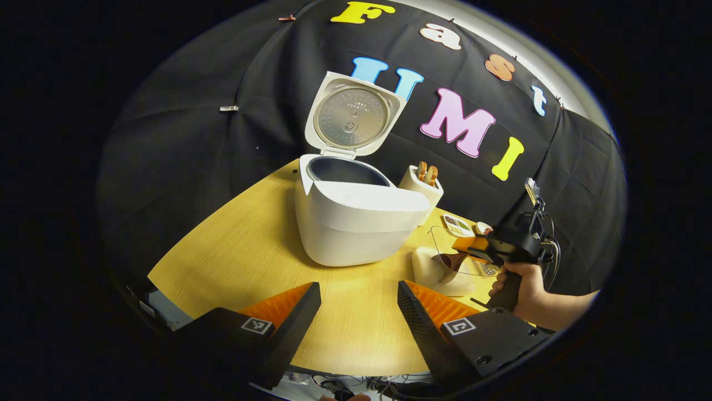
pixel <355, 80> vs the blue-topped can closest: Blue-topped can not visible.
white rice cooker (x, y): <356, 223>
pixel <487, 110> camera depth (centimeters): 58
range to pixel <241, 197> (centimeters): 43
